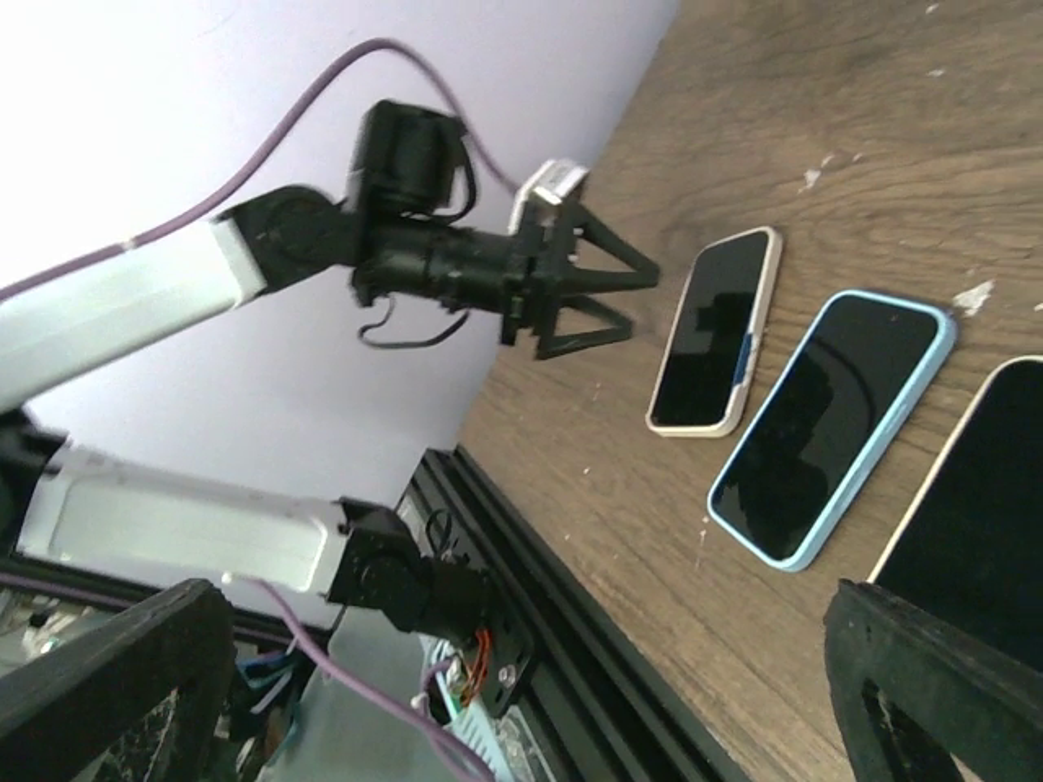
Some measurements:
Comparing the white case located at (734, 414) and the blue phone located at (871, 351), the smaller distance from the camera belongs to the blue phone.
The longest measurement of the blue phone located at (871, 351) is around fifteen centimetres.
